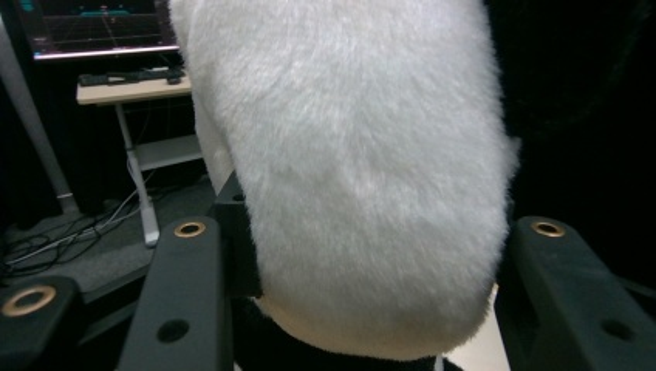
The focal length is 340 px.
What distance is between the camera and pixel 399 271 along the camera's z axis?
0.069 meters

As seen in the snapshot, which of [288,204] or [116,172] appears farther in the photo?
[116,172]

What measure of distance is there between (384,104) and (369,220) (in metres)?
0.024

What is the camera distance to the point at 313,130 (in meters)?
0.069

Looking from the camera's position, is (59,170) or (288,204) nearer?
(288,204)

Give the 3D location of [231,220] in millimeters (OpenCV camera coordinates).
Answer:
(-22, 8, 77)

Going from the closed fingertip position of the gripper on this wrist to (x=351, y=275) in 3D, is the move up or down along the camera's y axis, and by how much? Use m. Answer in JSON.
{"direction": "down", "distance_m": 0.024}

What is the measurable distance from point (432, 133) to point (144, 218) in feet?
6.390

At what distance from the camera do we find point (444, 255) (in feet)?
0.227

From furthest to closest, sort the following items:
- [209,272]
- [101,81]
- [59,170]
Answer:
[59,170] → [101,81] → [209,272]

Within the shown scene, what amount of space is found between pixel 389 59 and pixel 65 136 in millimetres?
2077

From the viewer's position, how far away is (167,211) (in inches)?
73.57

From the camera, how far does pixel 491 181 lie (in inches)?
2.80

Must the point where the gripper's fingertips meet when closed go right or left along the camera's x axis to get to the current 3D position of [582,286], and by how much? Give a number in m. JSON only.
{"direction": "right", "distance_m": 0.040}

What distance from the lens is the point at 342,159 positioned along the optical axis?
0.069 m

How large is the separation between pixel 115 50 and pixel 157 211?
83.8 cm

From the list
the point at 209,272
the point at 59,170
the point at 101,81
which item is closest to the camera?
the point at 209,272

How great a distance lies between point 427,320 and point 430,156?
0.116ft

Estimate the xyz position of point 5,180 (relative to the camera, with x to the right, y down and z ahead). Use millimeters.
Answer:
(-1562, -28, 1614)

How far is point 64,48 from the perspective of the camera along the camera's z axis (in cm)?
150.9

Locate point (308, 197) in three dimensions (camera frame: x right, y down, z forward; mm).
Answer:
(-4, 2, 71)

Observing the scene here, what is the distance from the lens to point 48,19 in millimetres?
1456

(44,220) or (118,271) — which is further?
(44,220)

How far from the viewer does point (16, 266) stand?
147.7 cm

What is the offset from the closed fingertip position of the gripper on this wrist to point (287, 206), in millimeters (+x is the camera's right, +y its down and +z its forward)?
(-14, 9, -35)

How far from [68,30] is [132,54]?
0.831ft

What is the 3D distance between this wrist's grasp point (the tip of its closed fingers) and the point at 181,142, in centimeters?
198.6
